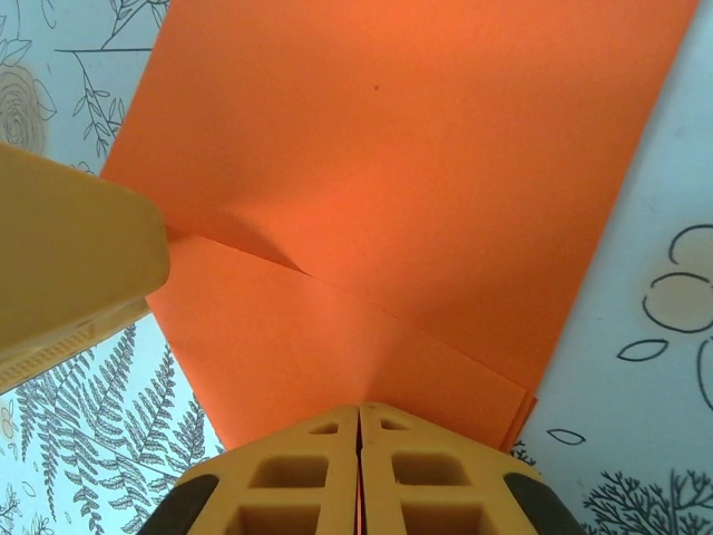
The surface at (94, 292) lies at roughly 6.4 cm from the camera.
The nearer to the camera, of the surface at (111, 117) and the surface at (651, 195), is the surface at (651, 195).
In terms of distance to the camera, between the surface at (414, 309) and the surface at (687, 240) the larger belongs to the surface at (414, 309).
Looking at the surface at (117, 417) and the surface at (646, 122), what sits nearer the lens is the surface at (646, 122).
